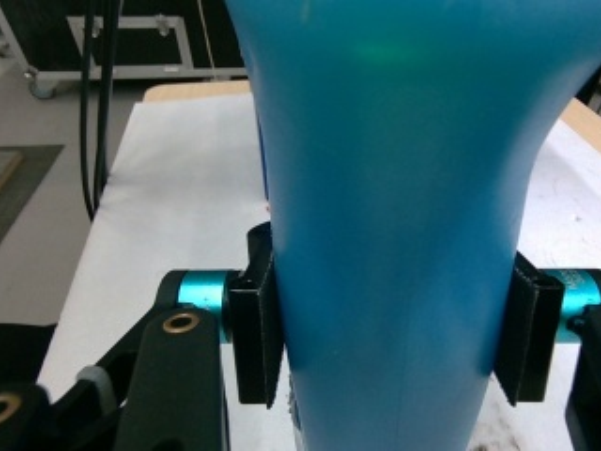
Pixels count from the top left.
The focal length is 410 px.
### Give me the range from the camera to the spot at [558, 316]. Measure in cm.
6.9 cm

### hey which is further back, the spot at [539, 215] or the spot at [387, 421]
The spot at [539, 215]

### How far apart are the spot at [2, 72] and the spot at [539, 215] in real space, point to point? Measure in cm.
307.5 cm

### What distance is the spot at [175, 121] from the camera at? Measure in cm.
47.9 cm

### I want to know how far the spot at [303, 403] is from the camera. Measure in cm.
9.0 cm

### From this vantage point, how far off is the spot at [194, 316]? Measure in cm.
7.0 cm

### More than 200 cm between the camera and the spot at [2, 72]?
Yes

